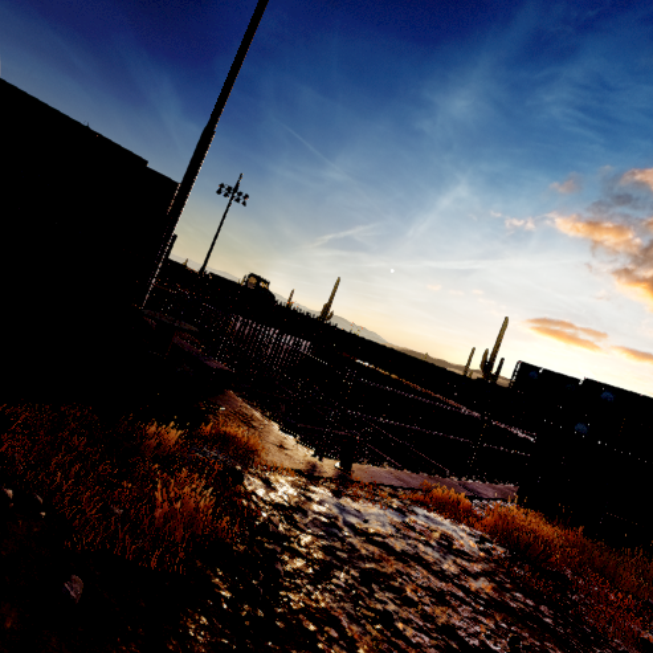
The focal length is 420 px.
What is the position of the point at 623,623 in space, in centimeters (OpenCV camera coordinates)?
(307, 307, 483)

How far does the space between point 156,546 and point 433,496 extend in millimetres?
4714

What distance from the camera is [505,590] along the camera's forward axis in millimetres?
4597

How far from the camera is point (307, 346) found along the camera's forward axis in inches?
1639

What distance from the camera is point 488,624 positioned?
383 centimetres

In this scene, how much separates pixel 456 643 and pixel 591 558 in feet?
14.1

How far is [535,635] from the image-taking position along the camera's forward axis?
157 inches

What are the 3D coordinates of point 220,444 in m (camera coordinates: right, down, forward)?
(-1.28, 1.39, 5.11)

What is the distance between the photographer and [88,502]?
300cm

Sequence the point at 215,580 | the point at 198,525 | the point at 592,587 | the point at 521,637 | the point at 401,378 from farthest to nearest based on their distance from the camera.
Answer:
1. the point at 401,378
2. the point at 592,587
3. the point at 521,637
4. the point at 198,525
5. the point at 215,580

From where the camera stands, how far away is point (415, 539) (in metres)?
4.92

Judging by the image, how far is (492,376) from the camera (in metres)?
42.6

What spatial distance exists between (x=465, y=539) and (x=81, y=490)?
4380 mm

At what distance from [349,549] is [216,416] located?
296 centimetres

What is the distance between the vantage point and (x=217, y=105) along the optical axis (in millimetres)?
11150

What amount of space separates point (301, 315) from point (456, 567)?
3685cm

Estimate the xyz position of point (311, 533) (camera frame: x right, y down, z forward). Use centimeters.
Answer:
(-15, 189, 406)

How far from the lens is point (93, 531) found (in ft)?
8.89

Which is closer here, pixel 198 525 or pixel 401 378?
pixel 198 525

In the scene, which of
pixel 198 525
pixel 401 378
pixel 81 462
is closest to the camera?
pixel 198 525

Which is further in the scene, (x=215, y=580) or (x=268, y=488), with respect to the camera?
(x=268, y=488)

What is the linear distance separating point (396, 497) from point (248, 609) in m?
3.69

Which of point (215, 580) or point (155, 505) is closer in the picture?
point (215, 580)
